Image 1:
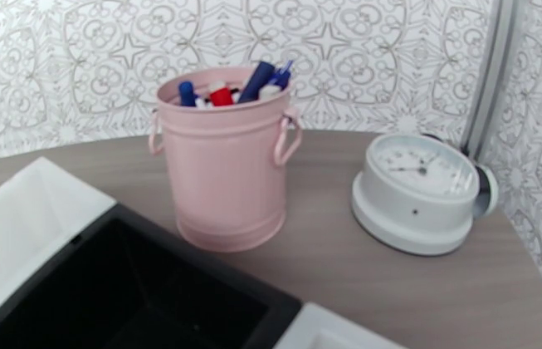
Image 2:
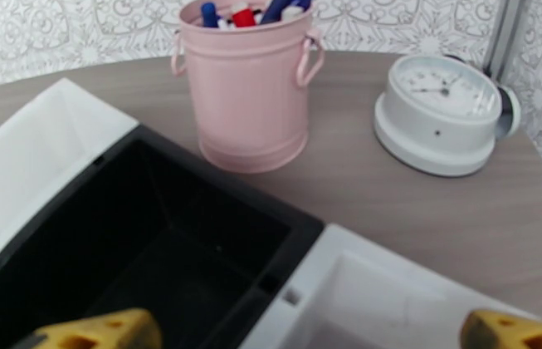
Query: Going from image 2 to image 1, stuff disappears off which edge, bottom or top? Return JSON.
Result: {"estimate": "bottom"}
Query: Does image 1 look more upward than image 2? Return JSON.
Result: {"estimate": "yes"}
